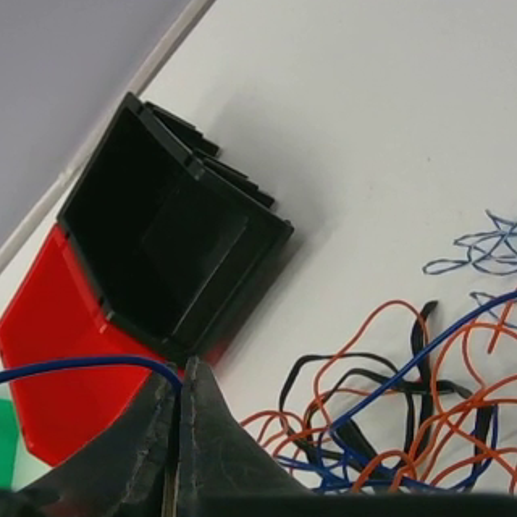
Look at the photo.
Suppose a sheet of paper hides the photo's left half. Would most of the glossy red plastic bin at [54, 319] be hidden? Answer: yes
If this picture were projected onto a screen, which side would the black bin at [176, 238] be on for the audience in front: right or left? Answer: left
